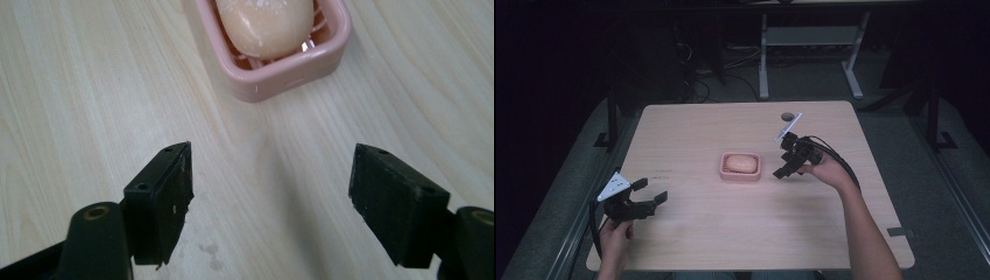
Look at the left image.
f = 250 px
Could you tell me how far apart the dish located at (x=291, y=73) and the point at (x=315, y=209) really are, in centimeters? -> 9 cm
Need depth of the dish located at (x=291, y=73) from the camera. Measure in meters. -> 0.15 m
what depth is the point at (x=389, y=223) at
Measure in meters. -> 0.08 m
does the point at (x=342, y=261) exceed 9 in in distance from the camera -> nope
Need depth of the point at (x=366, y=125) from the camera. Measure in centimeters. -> 17 cm
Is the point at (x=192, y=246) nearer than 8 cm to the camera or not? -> nope
